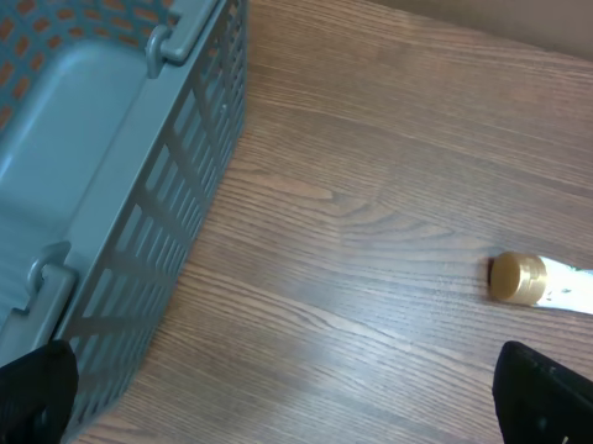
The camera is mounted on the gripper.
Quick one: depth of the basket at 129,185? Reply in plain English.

5.4 inches.

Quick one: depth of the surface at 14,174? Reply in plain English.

16.4 inches.

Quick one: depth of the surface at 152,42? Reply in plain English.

5.9 inches.

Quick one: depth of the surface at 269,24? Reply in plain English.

19.4 inches.

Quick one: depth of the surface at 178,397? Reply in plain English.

15.0 inches.

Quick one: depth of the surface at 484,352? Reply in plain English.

15.8 inches.

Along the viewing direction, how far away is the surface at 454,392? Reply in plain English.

I'd say 15.4 inches.

